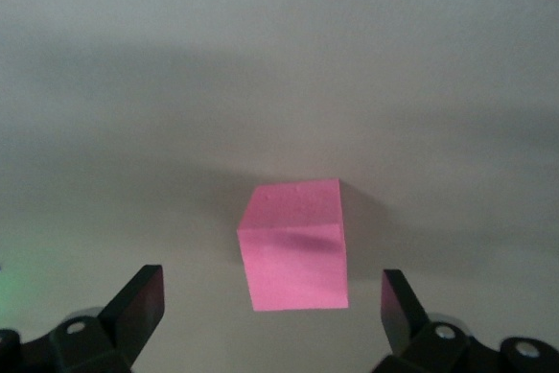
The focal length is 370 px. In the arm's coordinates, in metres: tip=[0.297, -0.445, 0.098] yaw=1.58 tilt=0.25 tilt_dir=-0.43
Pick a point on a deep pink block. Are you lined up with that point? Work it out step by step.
Deep pink block: at (290, 229)
Going straight down, the gripper lands at: (286, 233)
Error right in the picture ≈ 0.002 m
Error up in the picture ≈ 0.003 m
Picture right, in the arm's axes = (cos(yaw), sin(yaw)) = (cos(1.58), sin(1.58)) = (-0.009, 1.000)
Picture up, in the arm's axes = (-sin(yaw), cos(yaw)) = (-1.000, -0.009)
Move = error right × picture right + error up × picture up = 0.002 × (-0.009, 1.000) + 0.003 × (-1.000, -0.009) = (-0.003, 0.002) m
Goal = tip + move = (0.297, -0.445) + (-0.003, 0.002) = (0.294, -0.443) m
Distance to move = √((-0.003)² + 0.002²) = 0.004 m
Lined up (within 0.02 m)? 0.004 < 0.02, so yes
